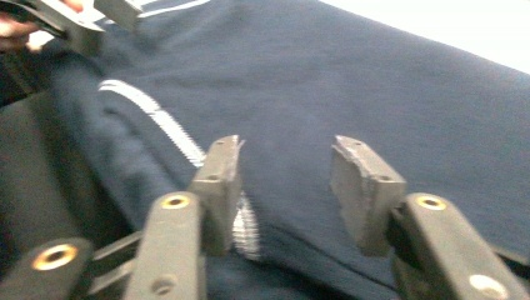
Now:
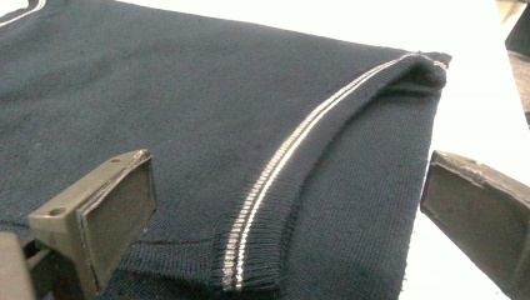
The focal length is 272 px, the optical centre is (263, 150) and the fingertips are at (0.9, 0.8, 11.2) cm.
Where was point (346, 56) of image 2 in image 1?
out of view
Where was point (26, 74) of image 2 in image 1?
[239, 61]
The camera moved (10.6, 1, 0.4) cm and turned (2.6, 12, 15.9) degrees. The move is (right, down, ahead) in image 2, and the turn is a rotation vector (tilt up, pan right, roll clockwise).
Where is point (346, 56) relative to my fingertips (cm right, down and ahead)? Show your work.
Same point in image 1: out of view, so can't triangulate
Depth by eye: about 23.2 cm
Right of the camera = (x - centre x) * depth / focal length = (346 - 263) * 23.2 / 272 = 7.1 cm
Down from the camera = (y - centre y) * depth / focal length = (56 - 150) * 23.2 / 272 = -8.0 cm
Offset = (right, down, depth) - fingertips = (7.1, -8.0, 23.2) - (0.9, 0.8, 11.2) = (6.2, -8.8, 12.0) cm
Between the fingers? no
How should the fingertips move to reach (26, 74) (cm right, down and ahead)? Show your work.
Same point in image 1: (239, 61)
Lens distortion: small
Corrected for the turn = (239, 61) rotated by (-2.6, -12, -15.9) degrees = (158, 89)
Disparity in x = 158 - 26 = 132 px
Pixels from centre = 158 - 263 = -105 px
Depth = (focal length * move right - pixels from centre * move ahead) / disparity = (272 * 10.6 - (-105) * 0.4) / 132 = (2883.2 - (-42)) / 132 = 2925.2 / 132 = 22.2 cm
Right of the camera: about -19.6 cm
Down from the camera: about -6.3 cm
Offset = (right, down, depth) - fingertips = (-19.6, -6.3, 22.2) - (0.9, 0.8, 11.2) = (-20.5, -7.1, 11.0) cm
Between the fingers? no
